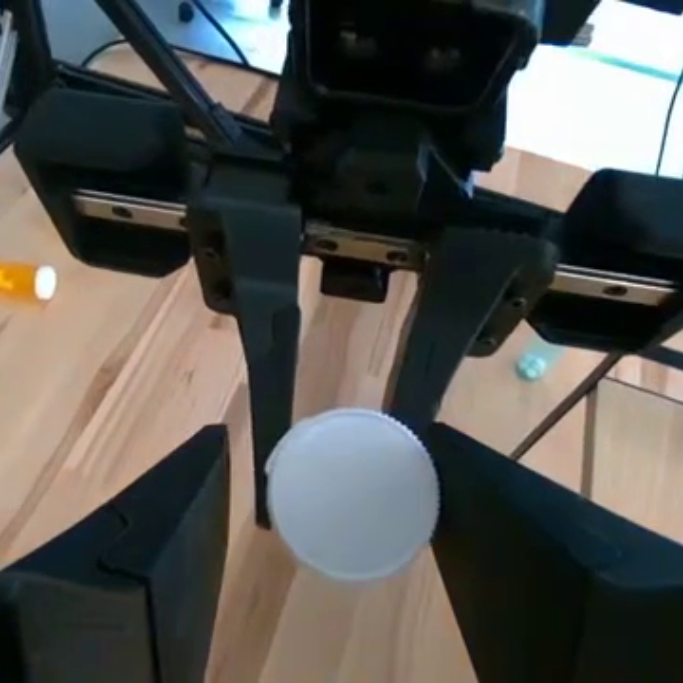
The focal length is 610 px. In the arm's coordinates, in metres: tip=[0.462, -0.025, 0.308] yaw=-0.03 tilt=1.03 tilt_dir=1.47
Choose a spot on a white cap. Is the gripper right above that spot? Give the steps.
White cap: pixel (350, 496)
Going straight down, the gripper lands at: (336, 446)
Gap right in the picture ≈ 0.000 m
Gap up in the picture ≈ -0.012 m
Picture right, in the arm's axes = (cos(yaw), sin(yaw)) = (cos(-0.03), sin(-0.03)) = (1.000, -0.030)
Picture up, in the arm's axes = (-sin(yaw), cos(yaw)) = (0.030, 1.000)
Move = gap right × picture right + gap up × picture up = 0.000 × (1.000, -0.030) + (-0.012) × (0.030, 1.000) = (0.000, -0.012) m
Goal = tip + move = (0.462, -0.025) + (0.000, -0.012) = (0.462, -0.037) m
Distance to move = √(0.000² + (-0.012)²) = 0.012 m
Lined up (within 0.02 m)? 0.012 < 0.02, so yes
